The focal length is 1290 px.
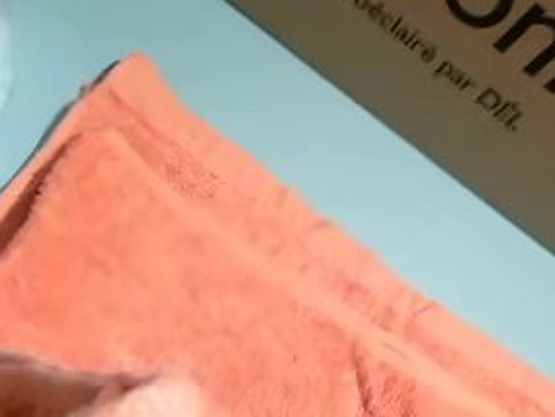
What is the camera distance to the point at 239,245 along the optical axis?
305 millimetres

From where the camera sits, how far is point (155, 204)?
0.299 metres

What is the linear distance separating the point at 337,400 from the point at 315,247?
0.127ft

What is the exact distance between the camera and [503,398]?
31.9 centimetres

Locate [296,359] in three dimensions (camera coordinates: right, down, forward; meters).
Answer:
(0.004, 0.035, 0.300)

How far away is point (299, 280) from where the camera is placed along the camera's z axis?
30.8 centimetres

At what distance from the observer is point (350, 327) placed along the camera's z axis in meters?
0.309

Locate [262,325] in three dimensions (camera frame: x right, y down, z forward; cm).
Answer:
(-0.3, 2.7, 30.0)

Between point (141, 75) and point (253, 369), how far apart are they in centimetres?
7.7

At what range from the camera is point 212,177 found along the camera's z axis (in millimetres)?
310

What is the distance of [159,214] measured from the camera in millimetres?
299

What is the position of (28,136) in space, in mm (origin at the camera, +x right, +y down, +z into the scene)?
(-58, -17, 303)

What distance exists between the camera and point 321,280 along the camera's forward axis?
1.022 ft

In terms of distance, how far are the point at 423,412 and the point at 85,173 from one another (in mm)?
98

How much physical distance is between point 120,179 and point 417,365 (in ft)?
0.278

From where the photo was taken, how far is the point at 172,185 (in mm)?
304
